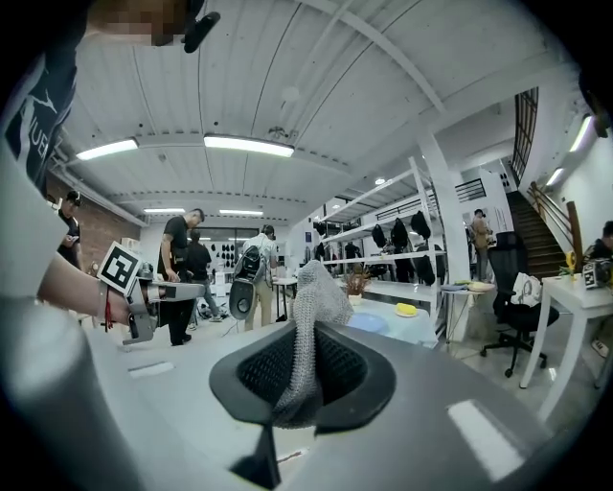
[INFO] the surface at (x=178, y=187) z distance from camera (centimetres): 274
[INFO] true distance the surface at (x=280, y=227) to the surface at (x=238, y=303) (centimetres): 437
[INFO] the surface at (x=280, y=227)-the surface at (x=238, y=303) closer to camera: surface at (x=238, y=303)
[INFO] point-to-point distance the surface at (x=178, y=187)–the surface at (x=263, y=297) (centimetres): 351
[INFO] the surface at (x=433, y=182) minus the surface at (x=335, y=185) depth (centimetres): -192
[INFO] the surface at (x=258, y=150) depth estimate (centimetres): 174
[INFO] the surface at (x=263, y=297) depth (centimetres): 181
